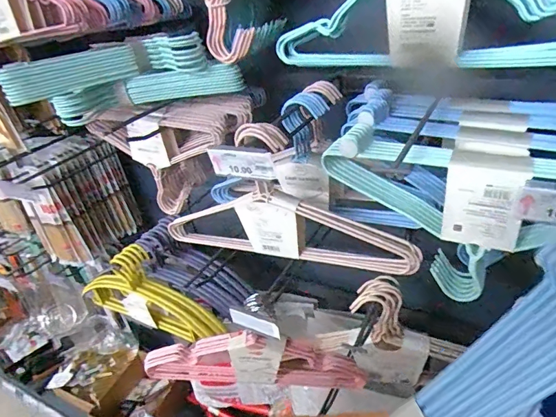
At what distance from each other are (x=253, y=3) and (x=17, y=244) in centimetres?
111.1

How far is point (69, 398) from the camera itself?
1459 mm

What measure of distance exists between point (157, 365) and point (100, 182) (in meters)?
0.539

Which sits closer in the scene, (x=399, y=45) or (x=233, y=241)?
(x=399, y=45)

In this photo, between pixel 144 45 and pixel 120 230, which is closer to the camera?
pixel 144 45

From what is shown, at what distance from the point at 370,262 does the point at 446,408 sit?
1.094ft

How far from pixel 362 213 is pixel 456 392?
0.450 metres

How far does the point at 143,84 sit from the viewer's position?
2.192ft

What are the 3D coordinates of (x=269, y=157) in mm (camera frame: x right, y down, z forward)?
(-10, -60, 473)

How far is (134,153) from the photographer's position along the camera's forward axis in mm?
730

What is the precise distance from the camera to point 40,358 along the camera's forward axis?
1.574 meters

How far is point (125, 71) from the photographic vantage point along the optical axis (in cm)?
64.8

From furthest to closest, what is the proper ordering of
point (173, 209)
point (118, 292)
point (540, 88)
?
point (118, 292), point (173, 209), point (540, 88)

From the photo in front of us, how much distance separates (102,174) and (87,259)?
24.8cm

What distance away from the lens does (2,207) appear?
1.205m

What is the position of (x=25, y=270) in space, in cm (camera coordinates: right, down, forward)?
(-76.7, 18.7, 123.8)

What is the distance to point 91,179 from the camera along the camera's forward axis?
105.5 centimetres

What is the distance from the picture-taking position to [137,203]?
3.767ft

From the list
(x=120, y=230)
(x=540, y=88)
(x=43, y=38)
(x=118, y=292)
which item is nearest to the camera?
(x=540, y=88)

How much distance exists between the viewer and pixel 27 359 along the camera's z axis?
5.183ft

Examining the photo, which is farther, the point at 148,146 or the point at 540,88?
the point at 148,146

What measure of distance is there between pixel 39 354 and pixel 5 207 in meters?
0.689

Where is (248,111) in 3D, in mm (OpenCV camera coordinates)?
(-53, -173, 715)
